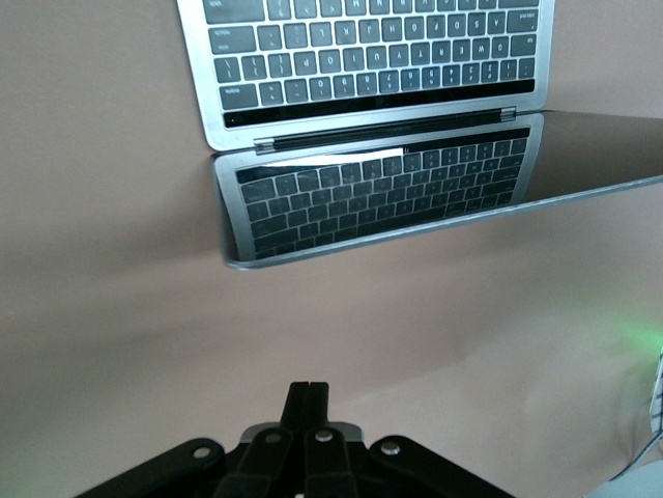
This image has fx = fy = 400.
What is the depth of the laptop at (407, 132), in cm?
32.1
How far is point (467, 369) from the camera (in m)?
0.460
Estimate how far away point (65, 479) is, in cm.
35.6
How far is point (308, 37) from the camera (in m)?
0.295
